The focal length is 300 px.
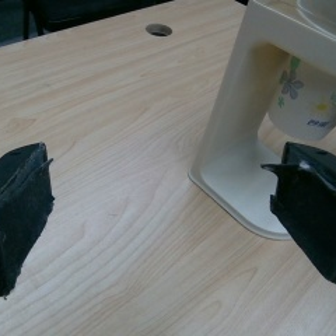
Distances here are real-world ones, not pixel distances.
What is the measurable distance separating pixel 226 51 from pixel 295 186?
0.497m

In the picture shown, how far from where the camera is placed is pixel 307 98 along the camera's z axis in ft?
0.747

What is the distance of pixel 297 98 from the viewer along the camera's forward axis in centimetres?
23.2

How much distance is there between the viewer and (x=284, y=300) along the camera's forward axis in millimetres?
268

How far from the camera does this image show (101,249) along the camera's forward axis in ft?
0.880

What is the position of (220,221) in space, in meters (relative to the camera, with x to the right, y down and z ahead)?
(0.052, 0.054, 0.309)

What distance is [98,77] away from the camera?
43.4cm

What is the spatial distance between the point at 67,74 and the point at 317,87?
0.334 metres

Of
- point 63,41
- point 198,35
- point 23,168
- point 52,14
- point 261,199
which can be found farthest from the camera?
point 52,14

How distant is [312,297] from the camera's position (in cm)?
27.5

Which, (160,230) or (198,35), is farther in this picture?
(198,35)

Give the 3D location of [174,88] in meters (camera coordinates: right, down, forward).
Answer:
(0.008, -0.115, 0.444)

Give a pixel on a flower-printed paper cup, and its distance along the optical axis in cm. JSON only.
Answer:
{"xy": [301, 98], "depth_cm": 23.0}

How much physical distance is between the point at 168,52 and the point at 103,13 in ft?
2.460

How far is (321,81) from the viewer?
0.214 metres

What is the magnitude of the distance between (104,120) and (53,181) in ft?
0.356

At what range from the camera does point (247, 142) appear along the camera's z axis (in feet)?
1.172
